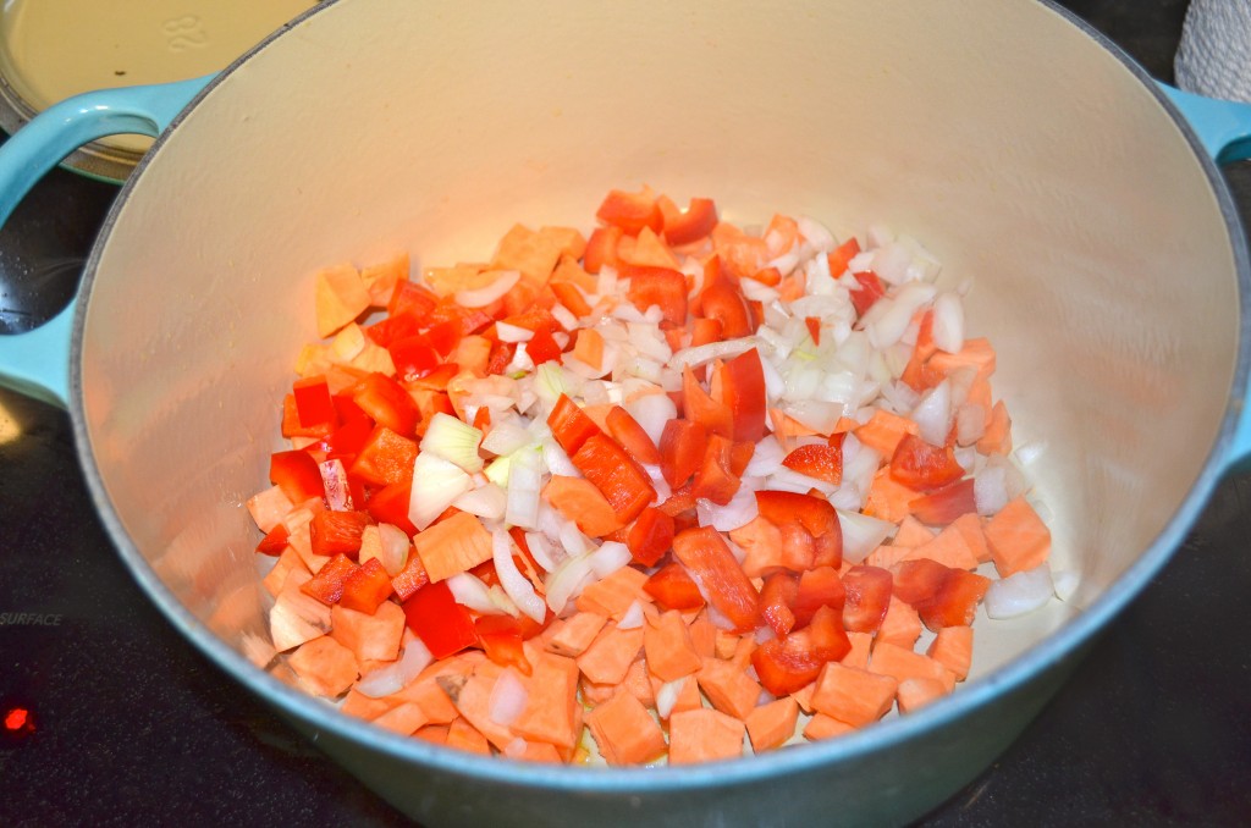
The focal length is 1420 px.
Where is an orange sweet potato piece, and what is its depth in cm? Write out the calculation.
Location: (853, 694)
Edges: (814, 690), (893, 697)
Apparent size = √((893 − 814)² + (697 − 690)²) = 79 px
Actual size ≈ 1.8 cm
Depth = focal length × actual size / apparent size = 1420 × 1.8 / 79 = 32.4 cm
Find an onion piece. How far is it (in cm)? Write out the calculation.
Location: (514, 577)
Edges: (491, 531), (539, 623)
Apparent size = √((539 − 491)² + (623 − 531)²) = 104 px
Actual size ≈ 2.5 cm
Depth = focal length × actual size / apparent size = 1420 × 2.5 / 104 = 34.1 cm
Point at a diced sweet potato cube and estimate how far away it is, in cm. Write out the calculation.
Location: (705, 737)
Edges: (670, 738), (744, 734)
Apparent size = √((744 − 670)² + (738 − 734)²) = 74 px
Actual size ≈ 1.7 cm
Depth = focal length × actual size / apparent size = 1420 × 1.7 / 74 = 32.6 cm
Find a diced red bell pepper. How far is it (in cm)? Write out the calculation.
Location: (718, 574)
Edges: (687, 529), (754, 627)
Apparent size = √((754 − 687)² + (627 − 529)²) = 119 px
Actual size ≈ 2.8 cm
Depth = focal length × actual size / apparent size = 1420 × 2.8 / 119 = 33.4 cm
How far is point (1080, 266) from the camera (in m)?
0.355
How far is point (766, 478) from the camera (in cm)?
35.7
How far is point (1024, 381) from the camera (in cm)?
38.0
